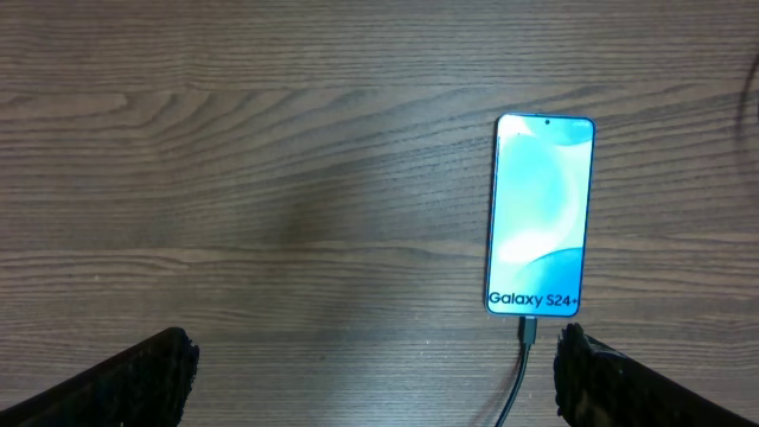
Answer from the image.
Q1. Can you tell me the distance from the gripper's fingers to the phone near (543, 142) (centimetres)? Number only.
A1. 25.2

